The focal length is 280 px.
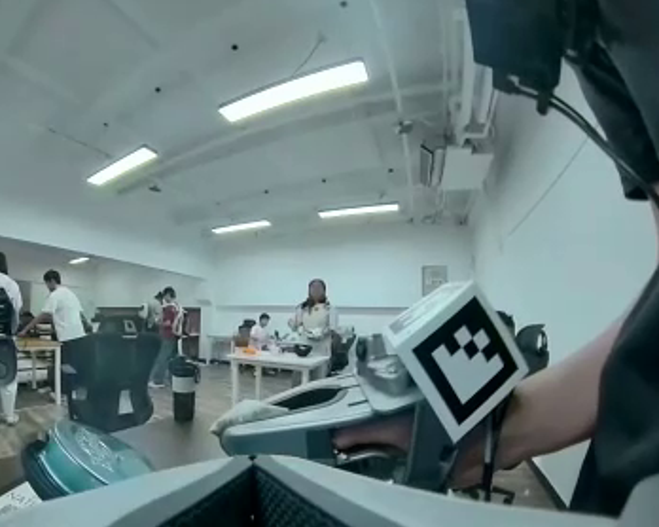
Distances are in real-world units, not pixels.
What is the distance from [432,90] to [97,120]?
4.04 m

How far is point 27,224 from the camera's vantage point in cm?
281.1

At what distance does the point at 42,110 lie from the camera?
2387 mm

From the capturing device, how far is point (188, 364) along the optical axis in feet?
2.61

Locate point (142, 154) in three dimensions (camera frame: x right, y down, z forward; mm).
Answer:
(-1901, -1256, 2620)

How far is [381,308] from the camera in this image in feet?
17.45

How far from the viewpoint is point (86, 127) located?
115.64 inches

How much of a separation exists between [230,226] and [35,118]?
373.6cm

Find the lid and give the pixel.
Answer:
[82,457]

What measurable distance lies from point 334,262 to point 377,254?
83.1 cm

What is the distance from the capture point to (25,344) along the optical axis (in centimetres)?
194.9

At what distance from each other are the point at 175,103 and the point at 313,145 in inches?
74.93

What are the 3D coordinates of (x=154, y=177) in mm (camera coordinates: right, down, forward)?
(-2806, -1555, 4192)

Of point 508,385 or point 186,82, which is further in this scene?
point 186,82

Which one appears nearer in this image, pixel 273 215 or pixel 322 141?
pixel 322 141

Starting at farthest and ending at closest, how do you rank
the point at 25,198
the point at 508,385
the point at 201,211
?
the point at 201,211 → the point at 25,198 → the point at 508,385

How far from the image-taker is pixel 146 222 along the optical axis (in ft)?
16.30

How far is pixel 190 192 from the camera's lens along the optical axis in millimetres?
4947
